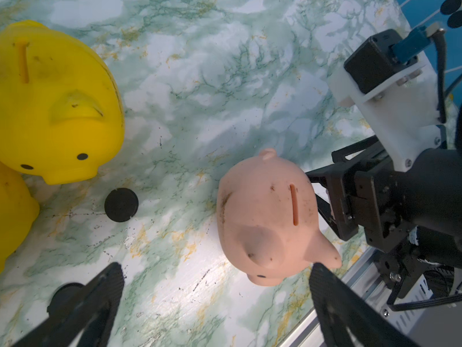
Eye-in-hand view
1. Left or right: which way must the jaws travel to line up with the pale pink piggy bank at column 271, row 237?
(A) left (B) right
(B)
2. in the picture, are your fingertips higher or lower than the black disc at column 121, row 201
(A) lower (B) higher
(A)
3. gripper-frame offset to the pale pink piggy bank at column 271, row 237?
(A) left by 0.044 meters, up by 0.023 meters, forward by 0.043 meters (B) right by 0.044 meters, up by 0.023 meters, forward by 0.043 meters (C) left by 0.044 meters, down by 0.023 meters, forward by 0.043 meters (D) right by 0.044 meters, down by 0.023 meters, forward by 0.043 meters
(D)
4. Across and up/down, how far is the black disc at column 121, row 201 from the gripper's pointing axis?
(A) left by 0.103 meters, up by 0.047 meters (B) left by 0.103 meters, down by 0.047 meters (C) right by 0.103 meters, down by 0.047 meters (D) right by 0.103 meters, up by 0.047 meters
(B)
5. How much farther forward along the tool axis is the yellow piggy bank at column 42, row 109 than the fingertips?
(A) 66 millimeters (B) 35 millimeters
(A)
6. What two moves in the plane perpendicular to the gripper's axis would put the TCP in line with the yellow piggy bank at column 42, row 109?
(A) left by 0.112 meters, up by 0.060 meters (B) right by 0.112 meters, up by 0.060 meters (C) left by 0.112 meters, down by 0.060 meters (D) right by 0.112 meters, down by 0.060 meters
(A)
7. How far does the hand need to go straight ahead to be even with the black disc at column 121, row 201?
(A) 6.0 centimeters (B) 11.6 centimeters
(B)
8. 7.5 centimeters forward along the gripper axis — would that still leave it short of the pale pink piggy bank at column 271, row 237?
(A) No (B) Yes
(A)
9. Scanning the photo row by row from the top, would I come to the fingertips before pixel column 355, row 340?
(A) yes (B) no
(A)
